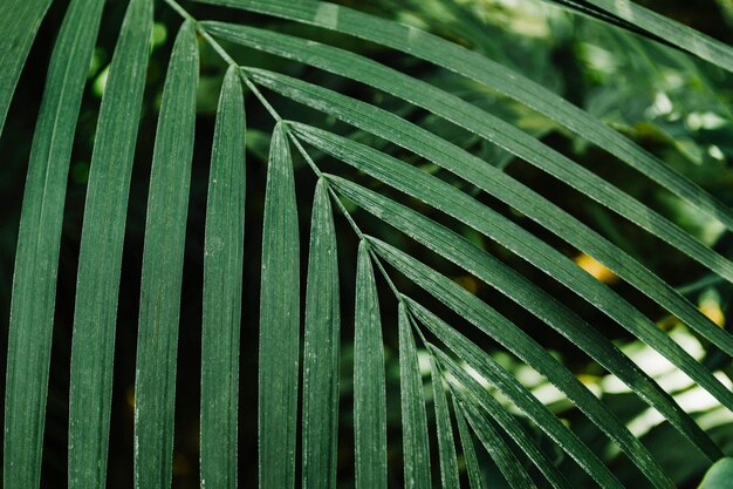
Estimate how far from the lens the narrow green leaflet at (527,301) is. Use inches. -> It's 27.7 inches away.
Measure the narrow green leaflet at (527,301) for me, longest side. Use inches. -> I make the narrow green leaflet at (527,301) about 13.0 inches.
